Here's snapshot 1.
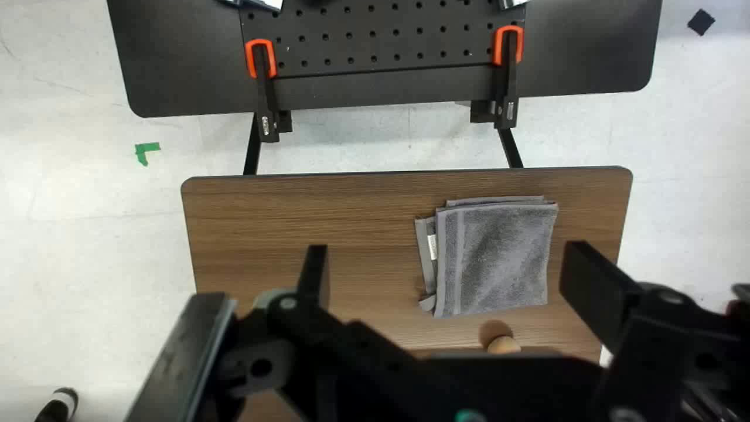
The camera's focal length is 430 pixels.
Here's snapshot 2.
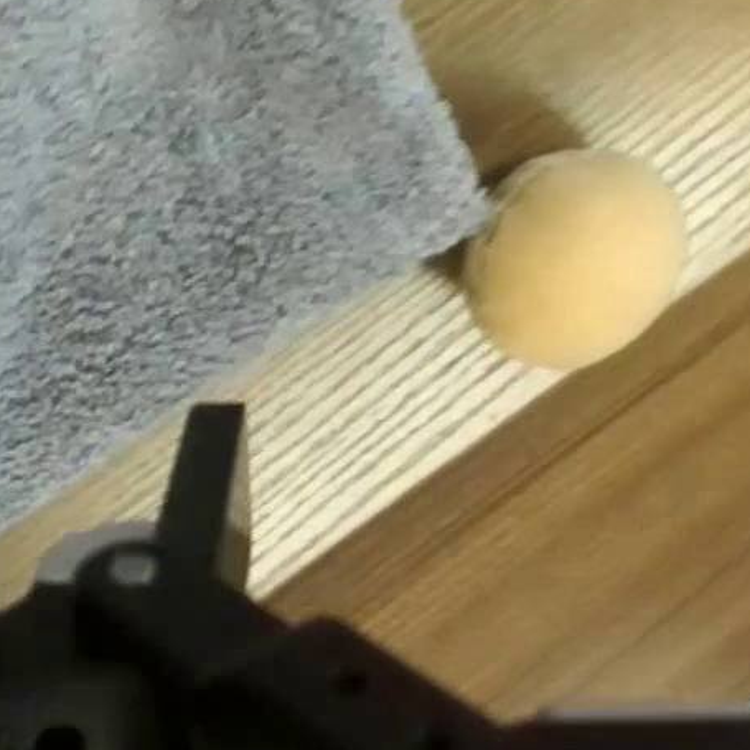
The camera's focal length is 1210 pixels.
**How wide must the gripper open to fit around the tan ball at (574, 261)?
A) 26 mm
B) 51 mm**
B) 51 mm

